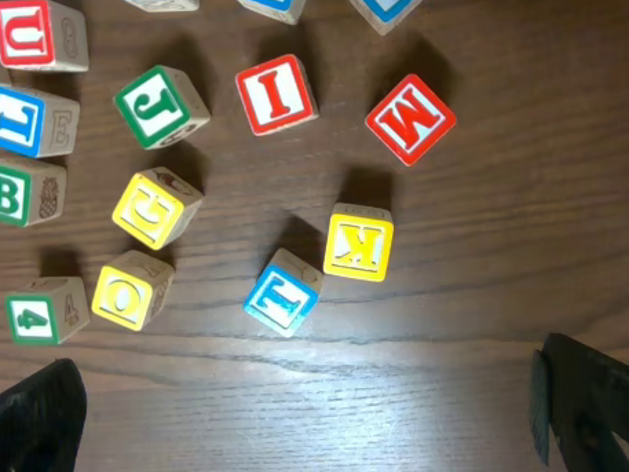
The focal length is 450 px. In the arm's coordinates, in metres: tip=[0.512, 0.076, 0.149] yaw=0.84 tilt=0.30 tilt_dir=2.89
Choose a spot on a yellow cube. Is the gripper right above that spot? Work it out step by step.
Yellow cube: pixel (361, 224)
Where the gripper would land: (334, 252)
Error right in the picture ≈ 0.012 m
Error up in the picture ≈ 0.014 m
Picture right, in the arm's axes = (cos(yaw), sin(yaw)) = (cos(0.84), sin(0.84)) = (0.667, 0.745)
Picture up, in the arm's axes = (-sin(yaw), cos(yaw)) = (-0.745, 0.667)
Move = error right × picture right + error up × picture up = 0.012 × (0.667, 0.745) + 0.014 × (-0.745, 0.667) = (-0.002, 0.018) m
Target = tip + move = (0.512, 0.076) + (-0.002, 0.018) = (0.510, 0.094) m
Length of the move = √((-0.002)² + 0.018²) = 0.018 m
Lined up (within 0.02 m)? 0.018 < 0.02, so yes
